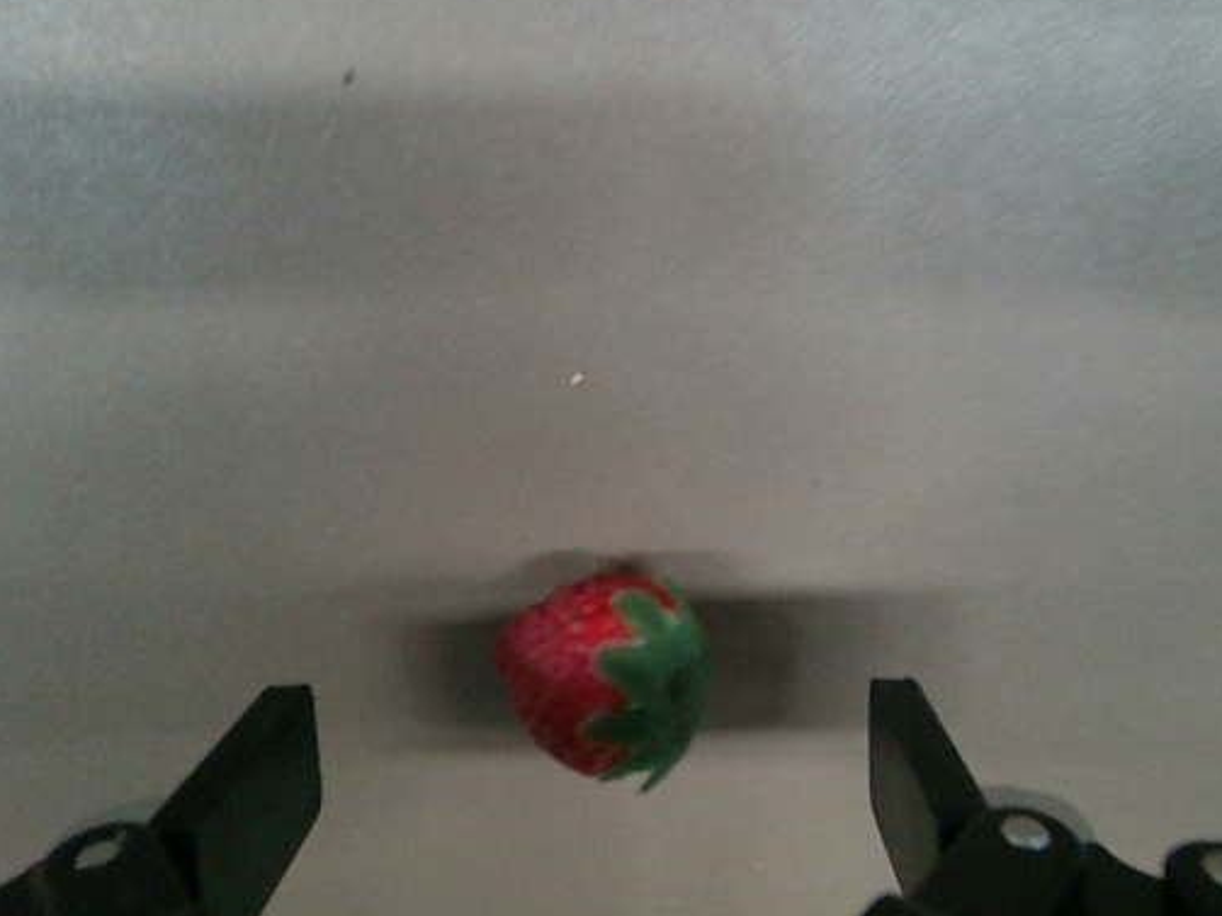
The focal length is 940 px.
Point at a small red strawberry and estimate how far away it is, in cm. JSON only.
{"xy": [606, 662], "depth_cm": 14.5}
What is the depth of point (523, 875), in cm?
17.6
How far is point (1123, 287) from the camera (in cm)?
14.9
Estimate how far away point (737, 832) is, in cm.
17.4
